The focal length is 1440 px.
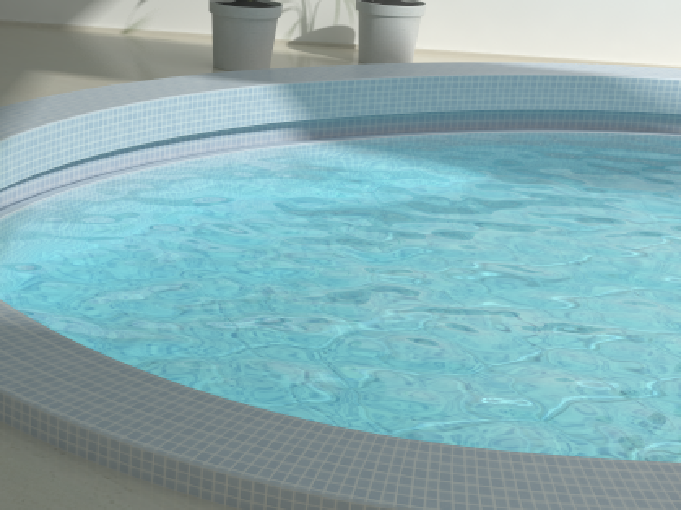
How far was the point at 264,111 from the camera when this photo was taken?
730cm

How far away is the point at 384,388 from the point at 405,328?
56 centimetres

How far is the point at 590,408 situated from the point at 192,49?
4642 mm

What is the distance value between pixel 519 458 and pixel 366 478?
39cm

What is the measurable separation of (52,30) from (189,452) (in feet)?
19.9

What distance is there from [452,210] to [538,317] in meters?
1.37

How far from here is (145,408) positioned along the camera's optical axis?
11.1 ft

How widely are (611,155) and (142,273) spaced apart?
342cm

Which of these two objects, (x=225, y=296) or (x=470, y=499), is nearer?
(x=470, y=499)

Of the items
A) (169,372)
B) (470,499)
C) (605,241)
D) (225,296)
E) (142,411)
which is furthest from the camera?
(605,241)

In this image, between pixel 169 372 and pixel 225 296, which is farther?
pixel 225 296

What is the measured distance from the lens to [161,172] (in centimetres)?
675

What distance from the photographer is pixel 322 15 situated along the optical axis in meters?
8.95

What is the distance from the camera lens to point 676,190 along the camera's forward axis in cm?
726

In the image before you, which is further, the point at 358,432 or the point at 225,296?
the point at 225,296

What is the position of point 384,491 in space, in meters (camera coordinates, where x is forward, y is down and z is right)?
(3.11, 0.50, 0.09)

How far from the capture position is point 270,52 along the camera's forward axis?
8.03 m

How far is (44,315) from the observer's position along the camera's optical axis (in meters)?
4.84

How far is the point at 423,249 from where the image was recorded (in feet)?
19.6

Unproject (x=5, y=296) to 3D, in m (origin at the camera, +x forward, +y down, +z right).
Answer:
(4.99, 0.15, -1.17)

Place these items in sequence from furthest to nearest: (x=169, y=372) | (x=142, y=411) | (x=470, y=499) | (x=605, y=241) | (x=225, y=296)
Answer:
(x=605, y=241) > (x=225, y=296) > (x=169, y=372) > (x=142, y=411) > (x=470, y=499)

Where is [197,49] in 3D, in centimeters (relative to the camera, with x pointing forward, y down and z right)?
(853, -123, -85)

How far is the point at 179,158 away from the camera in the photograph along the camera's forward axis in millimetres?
7014
